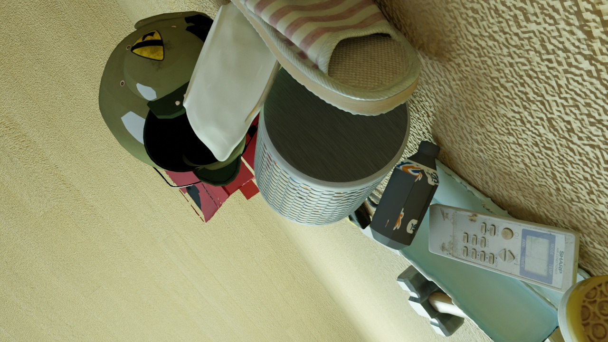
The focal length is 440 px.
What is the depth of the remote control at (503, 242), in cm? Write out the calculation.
Opposite edges: (429, 233), (577, 263)
True size parallel to the image plane ≈ 13.6 cm
Apparent size = √((577 - 429)² + (263 - 233)²) = 151 px
Distance from the camera = focal length × true size / apparent size = 440 × 13.6 / 151 = 39.6 cm
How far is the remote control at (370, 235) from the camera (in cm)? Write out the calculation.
Opposite edges: (366, 226), (399, 255)
True size parallel to the image plane ≈ 8.5 cm
Apparent size = √((399 - 366)² + (255 - 226)²) = 44 px
Distance from the camera = focal length × true size / apparent size = 440 × 8.5 / 44 = 85.0 cm
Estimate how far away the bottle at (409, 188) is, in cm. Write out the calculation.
Opposite edges: (431, 142), (384, 245)
True size parallel to the image plane ≈ 11.3 cm
Apparent size = √((431 - 384)² + (245 - 142)²) = 113 px
Distance from the camera = focal length × true size / apparent size = 440 × 11.3 / 113 = 44.0 cm
